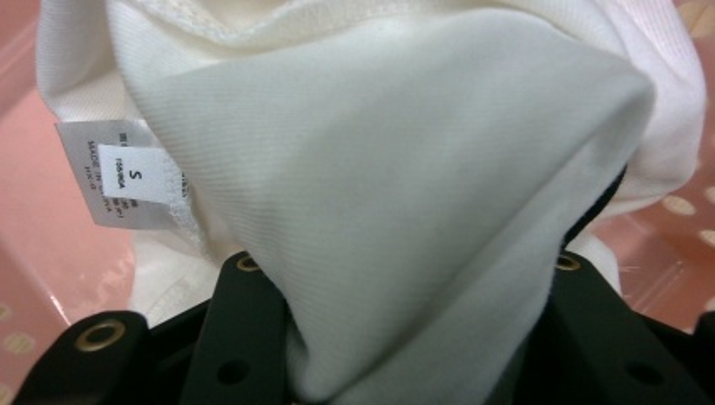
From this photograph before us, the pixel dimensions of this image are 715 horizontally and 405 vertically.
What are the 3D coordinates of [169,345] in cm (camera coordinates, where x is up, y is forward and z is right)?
(-2.8, 7.0, -3.6)

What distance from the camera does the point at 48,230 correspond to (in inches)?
6.12

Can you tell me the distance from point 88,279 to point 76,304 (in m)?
0.011

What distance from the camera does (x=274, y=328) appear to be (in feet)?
0.204

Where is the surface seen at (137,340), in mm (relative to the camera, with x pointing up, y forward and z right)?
(-23, 60, -36)

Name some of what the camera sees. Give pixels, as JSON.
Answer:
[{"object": "white cloth", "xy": [405, 169]}]

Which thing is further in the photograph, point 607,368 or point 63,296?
point 63,296

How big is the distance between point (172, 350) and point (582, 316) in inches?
2.99

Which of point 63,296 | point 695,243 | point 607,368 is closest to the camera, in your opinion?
point 607,368

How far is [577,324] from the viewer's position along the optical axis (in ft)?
0.199

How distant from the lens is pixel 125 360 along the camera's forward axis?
0.056 m

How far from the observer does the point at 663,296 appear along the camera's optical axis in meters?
0.135

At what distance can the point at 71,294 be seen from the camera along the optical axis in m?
0.152

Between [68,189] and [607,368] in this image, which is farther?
[68,189]

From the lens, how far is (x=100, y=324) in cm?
6.3

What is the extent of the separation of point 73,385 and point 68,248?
132 millimetres

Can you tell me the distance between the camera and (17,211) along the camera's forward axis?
0.157 m

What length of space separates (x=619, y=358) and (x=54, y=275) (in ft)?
0.638
